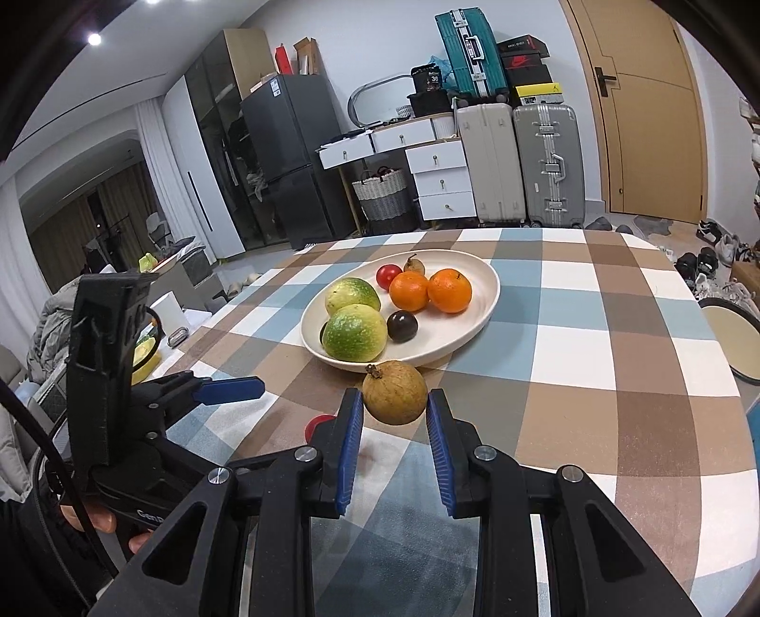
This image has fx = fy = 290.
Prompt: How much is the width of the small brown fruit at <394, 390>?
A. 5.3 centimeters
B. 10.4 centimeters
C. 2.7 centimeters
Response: C.

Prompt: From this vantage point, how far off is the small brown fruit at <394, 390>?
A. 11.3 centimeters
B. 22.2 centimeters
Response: A.

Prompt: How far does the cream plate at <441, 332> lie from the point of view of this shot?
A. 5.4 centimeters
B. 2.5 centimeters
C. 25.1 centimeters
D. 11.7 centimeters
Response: C.

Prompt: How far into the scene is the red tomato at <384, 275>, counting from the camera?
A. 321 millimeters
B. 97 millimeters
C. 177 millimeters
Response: A.

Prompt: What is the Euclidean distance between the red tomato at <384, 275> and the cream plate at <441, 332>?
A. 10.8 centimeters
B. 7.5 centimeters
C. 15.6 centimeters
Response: A.

